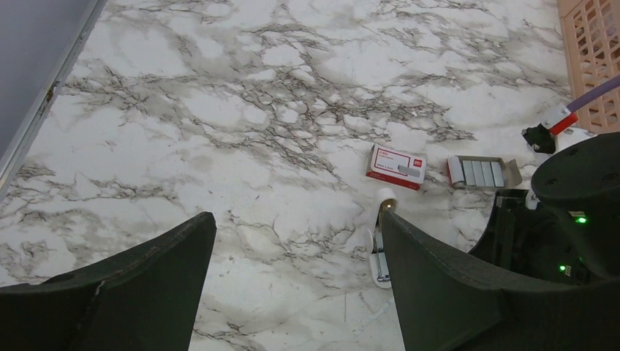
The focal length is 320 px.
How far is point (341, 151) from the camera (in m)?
0.405
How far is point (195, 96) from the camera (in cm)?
41.2
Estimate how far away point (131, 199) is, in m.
0.358
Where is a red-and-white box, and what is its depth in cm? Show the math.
Position in the image: (395, 167)
Edges: (369, 160), (424, 175)
Size in the image = √((424 - 369)² + (175 - 160)²) = 57 px
Physical size ≈ 7.0 cm
Distance = focal length × physical size / size in the image = 320 × 7.0 / 57 = 39.3 cm
